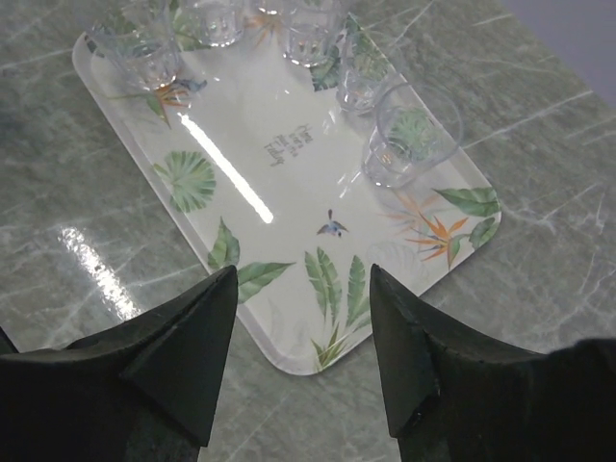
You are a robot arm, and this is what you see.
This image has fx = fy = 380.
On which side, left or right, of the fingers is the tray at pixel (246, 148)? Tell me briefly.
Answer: Left, judging by the image.
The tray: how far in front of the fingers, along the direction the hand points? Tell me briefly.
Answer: 251 mm forward.
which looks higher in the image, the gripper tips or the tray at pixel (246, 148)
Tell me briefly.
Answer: In the image, the tray at pixel (246, 148) appears higher than the gripper tips.
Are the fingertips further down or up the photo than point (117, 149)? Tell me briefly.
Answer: In the photo, the fingertips appear further down.
